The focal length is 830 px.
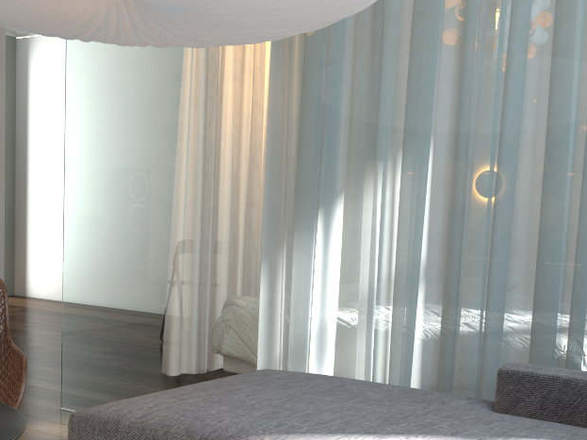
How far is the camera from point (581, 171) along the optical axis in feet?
8.73

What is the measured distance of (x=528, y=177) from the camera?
2.75m

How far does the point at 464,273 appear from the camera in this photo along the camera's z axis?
2.86 metres

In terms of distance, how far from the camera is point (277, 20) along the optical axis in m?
2.17

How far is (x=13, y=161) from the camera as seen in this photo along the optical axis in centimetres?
911

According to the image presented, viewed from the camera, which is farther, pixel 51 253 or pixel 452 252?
pixel 51 253

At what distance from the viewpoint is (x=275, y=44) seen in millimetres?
3307

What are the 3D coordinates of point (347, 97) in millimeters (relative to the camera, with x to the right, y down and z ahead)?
(197, -446, 3128)

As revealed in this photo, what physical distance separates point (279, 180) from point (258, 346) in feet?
2.18

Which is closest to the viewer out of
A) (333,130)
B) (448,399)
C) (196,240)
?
(448,399)

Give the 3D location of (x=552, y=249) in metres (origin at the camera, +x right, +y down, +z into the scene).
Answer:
(0.84, 0.10, 2.70)

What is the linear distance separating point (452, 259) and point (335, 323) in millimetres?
526

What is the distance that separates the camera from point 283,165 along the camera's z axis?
3.27 meters

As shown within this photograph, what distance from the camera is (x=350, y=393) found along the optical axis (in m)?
2.48

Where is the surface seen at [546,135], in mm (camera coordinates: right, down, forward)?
(814, -269, 2725)

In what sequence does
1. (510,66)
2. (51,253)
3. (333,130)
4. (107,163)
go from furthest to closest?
1. (51,253)
2. (107,163)
3. (333,130)
4. (510,66)

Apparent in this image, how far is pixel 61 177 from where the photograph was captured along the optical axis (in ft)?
28.7

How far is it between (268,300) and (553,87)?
4.33 ft

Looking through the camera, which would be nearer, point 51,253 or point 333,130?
point 333,130

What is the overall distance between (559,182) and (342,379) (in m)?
0.94

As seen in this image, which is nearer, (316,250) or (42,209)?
(316,250)

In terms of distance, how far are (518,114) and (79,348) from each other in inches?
89.2

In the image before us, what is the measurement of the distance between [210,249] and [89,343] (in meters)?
0.84
